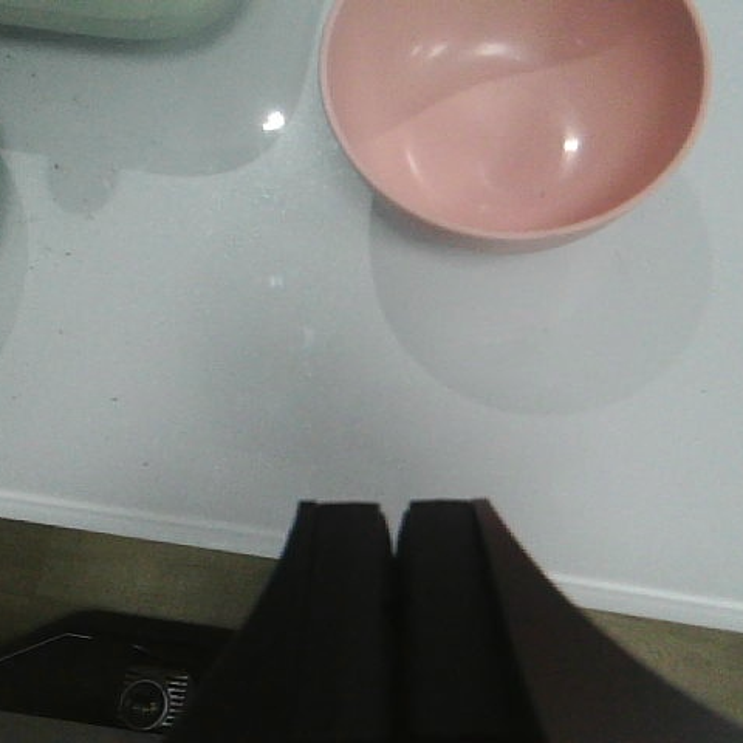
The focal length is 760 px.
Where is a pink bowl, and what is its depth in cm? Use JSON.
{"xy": [503, 116], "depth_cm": 31.3}
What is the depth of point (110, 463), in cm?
29.2
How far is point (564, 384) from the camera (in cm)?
29.5
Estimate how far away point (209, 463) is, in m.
0.291
